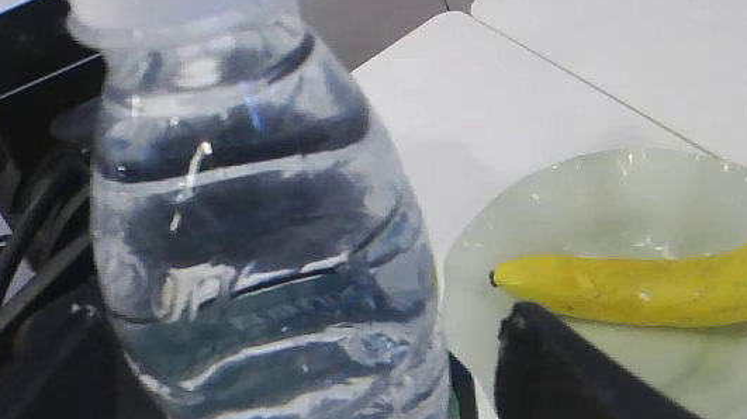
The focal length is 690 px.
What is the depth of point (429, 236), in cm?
59.6
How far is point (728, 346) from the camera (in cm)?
41.2
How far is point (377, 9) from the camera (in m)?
1.424
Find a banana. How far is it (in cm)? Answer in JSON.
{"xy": [702, 291], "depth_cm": 40.9}
